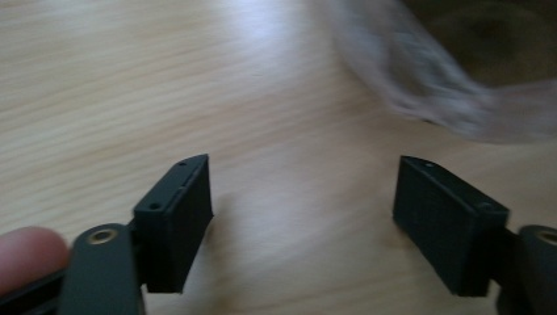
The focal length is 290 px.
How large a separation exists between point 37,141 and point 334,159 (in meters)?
0.14

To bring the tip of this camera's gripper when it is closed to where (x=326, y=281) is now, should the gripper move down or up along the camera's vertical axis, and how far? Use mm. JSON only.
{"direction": "down", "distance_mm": 34}

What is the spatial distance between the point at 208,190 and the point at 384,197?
66 mm

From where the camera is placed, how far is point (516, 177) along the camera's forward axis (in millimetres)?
111

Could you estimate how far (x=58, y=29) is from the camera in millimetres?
174

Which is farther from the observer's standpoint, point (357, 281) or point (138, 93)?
point (138, 93)

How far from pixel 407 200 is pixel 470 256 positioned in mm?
23

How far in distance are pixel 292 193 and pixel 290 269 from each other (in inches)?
1.12

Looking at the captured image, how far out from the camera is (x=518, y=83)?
13.4 cm

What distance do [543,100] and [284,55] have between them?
0.402 ft

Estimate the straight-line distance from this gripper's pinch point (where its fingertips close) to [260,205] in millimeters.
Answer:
20

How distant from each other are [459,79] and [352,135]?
6.3cm

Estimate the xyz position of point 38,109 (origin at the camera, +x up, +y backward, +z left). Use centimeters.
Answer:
(2.4, -14.2, 12.0)

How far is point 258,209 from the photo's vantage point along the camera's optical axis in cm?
11.0

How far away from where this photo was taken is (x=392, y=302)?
0.09 metres

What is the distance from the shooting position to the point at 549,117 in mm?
124

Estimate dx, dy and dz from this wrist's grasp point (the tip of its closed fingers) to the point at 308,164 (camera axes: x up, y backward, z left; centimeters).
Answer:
(0.5, -0.5, -0.3)

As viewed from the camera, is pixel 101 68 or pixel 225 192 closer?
pixel 225 192

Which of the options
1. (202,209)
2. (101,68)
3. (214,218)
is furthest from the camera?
(101,68)

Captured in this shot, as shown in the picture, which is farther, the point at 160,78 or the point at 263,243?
the point at 160,78

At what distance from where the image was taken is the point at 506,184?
11.0 centimetres

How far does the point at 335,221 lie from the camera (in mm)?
106

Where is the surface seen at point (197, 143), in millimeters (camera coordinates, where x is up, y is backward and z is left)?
(6, -127, 36)

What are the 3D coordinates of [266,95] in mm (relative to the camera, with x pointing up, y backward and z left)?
(30, -139, 6)

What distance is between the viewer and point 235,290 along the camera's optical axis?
96 mm

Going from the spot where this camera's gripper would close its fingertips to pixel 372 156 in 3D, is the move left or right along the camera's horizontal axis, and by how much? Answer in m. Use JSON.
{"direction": "right", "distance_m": 0.029}

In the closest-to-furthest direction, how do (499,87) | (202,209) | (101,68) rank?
(202,209) < (499,87) < (101,68)
